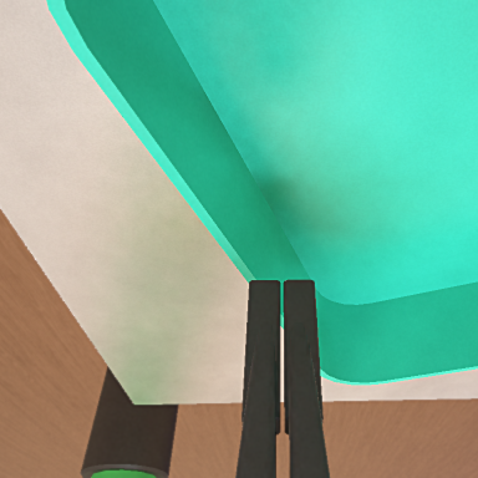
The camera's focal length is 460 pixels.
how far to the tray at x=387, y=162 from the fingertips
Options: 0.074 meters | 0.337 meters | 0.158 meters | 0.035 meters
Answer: 0.074 meters
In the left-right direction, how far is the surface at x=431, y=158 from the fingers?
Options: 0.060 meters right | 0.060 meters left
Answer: 0.060 meters right
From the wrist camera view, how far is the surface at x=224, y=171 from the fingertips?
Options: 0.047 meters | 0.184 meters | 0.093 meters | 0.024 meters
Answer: 0.047 meters
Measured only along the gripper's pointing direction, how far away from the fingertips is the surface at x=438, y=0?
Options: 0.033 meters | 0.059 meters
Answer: 0.059 meters
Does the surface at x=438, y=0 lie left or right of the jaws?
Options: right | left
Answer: right
